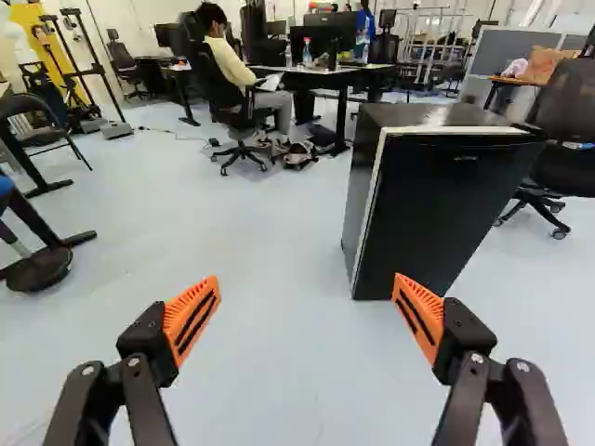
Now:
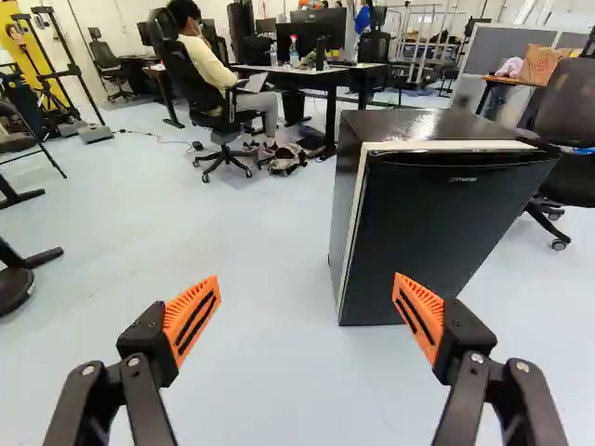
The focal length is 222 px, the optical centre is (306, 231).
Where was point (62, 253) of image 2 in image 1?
[96, 235]
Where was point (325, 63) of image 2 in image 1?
[337, 64]
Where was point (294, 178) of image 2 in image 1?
[306, 172]
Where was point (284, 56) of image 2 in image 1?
[296, 57]
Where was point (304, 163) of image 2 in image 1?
[315, 159]
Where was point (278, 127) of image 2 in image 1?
[290, 125]
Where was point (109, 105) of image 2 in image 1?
[125, 104]
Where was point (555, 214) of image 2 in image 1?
[556, 206]
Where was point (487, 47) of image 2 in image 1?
[493, 49]
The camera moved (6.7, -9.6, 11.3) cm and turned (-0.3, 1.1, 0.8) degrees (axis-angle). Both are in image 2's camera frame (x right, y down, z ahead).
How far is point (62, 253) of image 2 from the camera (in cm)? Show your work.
Same point in image 1: (96, 235)
Lens distortion: too large to triangulate
Depth ≈ 138.6 cm
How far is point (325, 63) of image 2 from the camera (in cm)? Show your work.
Same point in image 1: (337, 64)
Lens distortion: small
Without the rotation = (337, 64) rotated by (0.3, -1.1, -0.8) degrees = (330, 62)
Shift in x = 330 - 325 = 5 px, too small to triangulate
Depth ≈ 219.1 cm
